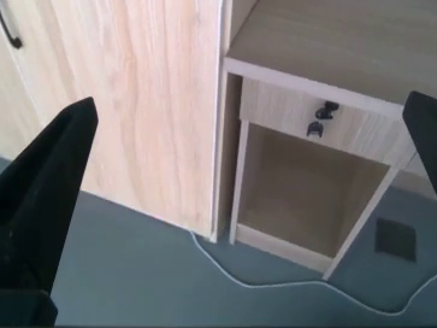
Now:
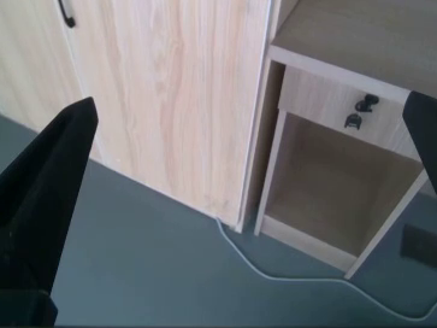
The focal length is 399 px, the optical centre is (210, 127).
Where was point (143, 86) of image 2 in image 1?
[100, 104]
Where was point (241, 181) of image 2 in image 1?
[210, 193]
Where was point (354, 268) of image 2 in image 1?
[331, 268]
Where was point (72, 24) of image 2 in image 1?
[19, 45]
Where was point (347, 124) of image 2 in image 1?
[309, 132]
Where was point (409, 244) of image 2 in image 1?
[383, 239]
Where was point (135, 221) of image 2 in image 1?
[106, 240]
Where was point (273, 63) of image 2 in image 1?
[230, 75]
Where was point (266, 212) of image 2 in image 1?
[239, 221]
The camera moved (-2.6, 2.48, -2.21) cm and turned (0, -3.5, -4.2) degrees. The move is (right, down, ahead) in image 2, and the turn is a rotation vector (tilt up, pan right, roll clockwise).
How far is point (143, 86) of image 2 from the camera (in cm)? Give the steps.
Match in image 1: (100, 104)
Lens distortion: small
Corrected for the turn = (100, 104) rotated by (0, 3.5, 4.2) degrees = (128, 97)
Shift in x = 128 − 143 = -15 px
Pixels from centre = 128 − 210 = -82 px
Depth = (focal length × move right − pixels from centre × move ahead) / shift = (399 × (-2.6) − (-82) × (-2.21)) / (-15) = (-1037.4 − 181.22) / (-15) = -1218.62 / (-15) = 81.2 cm
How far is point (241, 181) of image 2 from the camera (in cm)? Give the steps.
Match in image 1: (210, 193)
Lens distortion: small
Corrected for the turn = (210, 193) rotated by (0, 3.5, 4.2) degrees = (230, 194)
Shift in y = 194 − 181 = 13 px
Pixels from centre = 194 − 127 = 67 px
Depth = (focal length × move down − pixels from centre × move ahead) / shift = (399 × 2.48 − 67 × (-2.21)) / 13 = (989.52 − (-148.07)) / 13 = 1137.59 / 13 = 87.5 cm
